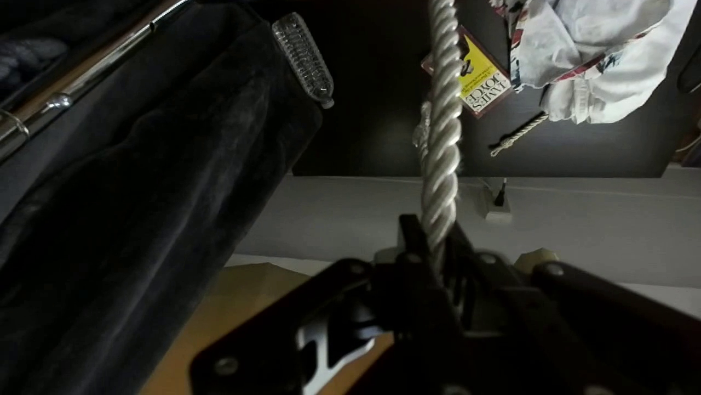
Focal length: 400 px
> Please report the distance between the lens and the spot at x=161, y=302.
approximately 385 millimetres
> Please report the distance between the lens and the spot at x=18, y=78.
approximately 234 millimetres
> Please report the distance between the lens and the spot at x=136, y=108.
approximately 430 millimetres
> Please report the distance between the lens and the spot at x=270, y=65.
approximately 700 millimetres
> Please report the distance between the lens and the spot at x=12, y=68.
approximately 232 millimetres
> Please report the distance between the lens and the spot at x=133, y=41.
approximately 317 millimetres
